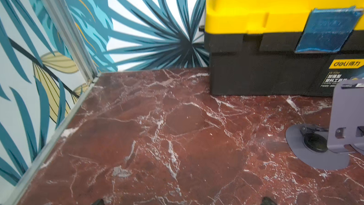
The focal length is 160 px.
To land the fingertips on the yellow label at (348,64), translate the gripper 29.0 centimeters to the right, 4.2 centimeters up and 21.6 centimeters forward.
